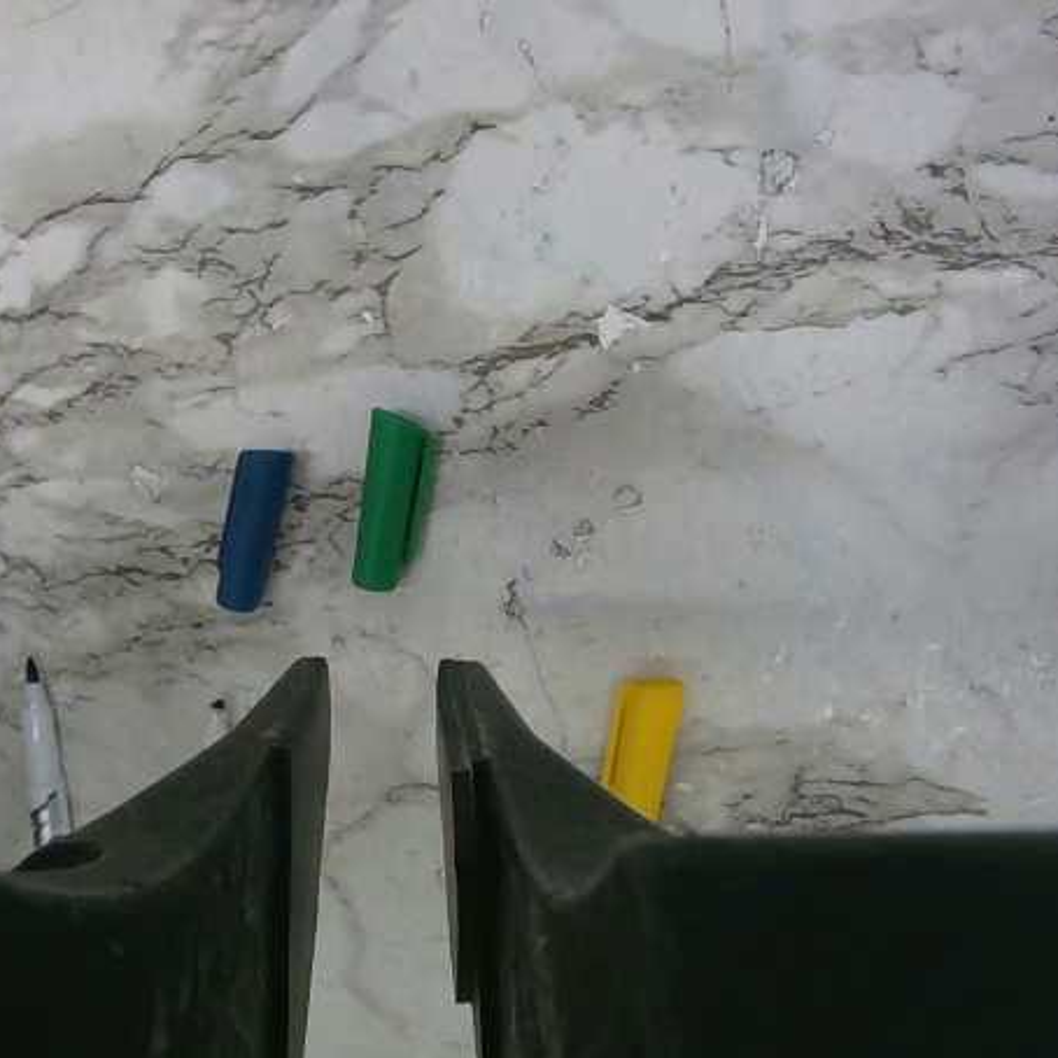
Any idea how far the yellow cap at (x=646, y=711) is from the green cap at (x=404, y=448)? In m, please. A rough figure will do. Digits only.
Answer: 0.08
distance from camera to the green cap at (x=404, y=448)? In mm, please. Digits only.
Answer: 206
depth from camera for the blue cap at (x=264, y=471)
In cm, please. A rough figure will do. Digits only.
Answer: 22
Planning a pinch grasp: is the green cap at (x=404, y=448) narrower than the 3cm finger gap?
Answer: Yes
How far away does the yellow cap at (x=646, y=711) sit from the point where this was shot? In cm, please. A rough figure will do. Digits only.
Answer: 20
